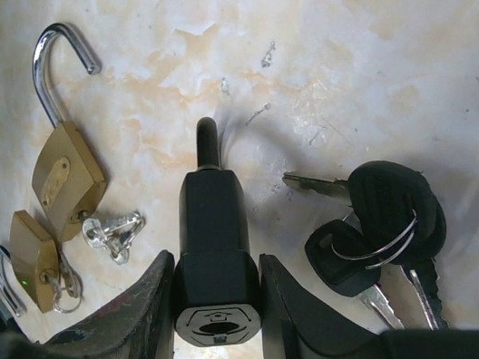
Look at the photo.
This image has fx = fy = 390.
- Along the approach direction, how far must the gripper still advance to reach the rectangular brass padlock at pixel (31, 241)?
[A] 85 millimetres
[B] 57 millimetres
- [A] 85 millimetres
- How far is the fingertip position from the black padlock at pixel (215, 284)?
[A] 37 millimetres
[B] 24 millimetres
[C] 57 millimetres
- [A] 37 millimetres
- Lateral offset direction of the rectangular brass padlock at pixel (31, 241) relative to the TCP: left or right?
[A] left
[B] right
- [A] left
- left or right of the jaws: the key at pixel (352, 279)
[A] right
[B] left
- [A] right
